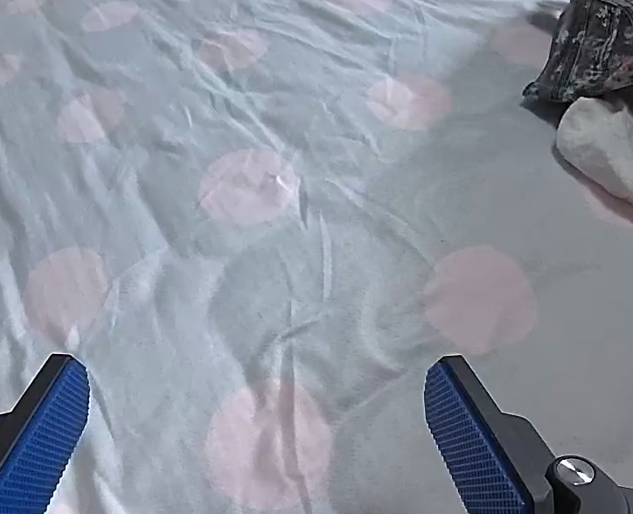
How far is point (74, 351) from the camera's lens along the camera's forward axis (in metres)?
0.317

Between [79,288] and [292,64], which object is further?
[292,64]

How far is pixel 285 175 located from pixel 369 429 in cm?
19.1

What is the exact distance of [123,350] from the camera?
12.44 inches

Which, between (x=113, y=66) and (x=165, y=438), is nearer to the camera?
(x=165, y=438)

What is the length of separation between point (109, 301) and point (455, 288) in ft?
0.722

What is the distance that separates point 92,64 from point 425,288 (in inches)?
15.63

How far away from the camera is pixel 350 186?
1.230 ft

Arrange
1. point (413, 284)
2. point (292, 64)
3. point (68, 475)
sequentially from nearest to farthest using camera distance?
point (68, 475)
point (413, 284)
point (292, 64)

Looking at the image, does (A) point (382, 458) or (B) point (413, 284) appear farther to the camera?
(B) point (413, 284)

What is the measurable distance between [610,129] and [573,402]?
187mm

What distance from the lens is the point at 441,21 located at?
19.26 inches

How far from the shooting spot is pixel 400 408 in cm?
28.6

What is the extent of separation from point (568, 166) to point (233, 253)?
0.252 m

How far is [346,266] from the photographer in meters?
0.338

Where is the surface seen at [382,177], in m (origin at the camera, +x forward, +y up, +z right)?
(0.377, 0.056, 0.047)

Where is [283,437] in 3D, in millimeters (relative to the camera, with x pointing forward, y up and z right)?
(281, -98, -16)

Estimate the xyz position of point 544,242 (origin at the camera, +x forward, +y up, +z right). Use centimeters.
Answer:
(33.6, 0.8, 15.1)

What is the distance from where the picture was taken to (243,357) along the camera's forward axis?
30.9cm

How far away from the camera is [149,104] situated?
44.5cm

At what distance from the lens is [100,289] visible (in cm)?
34.1

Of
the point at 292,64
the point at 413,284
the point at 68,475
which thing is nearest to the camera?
the point at 68,475

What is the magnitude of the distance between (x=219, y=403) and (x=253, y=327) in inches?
2.00
